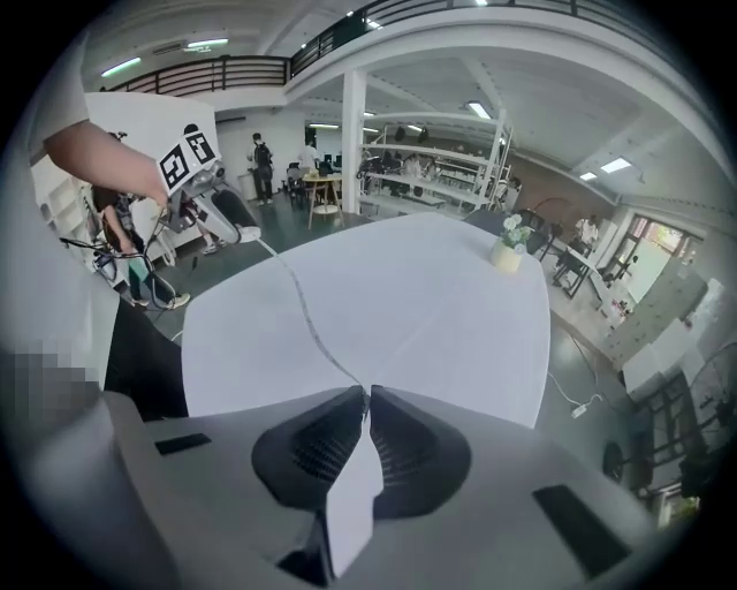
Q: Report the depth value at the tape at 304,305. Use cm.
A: The tape at 304,305 sits about 33.3 centimeters away.
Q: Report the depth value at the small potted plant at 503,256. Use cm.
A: The small potted plant at 503,256 sits about 46.0 centimeters away.
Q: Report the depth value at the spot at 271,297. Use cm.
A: The spot at 271,297 sits about 34.1 centimeters away.
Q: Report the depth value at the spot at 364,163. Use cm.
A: The spot at 364,163 sits about 244.0 centimeters away.
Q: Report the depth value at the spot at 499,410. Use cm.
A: The spot at 499,410 sits about 20.5 centimeters away.
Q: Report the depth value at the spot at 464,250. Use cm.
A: The spot at 464,250 sits about 57.4 centimeters away.
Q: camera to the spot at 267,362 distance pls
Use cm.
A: I'd say 24.1 centimeters.
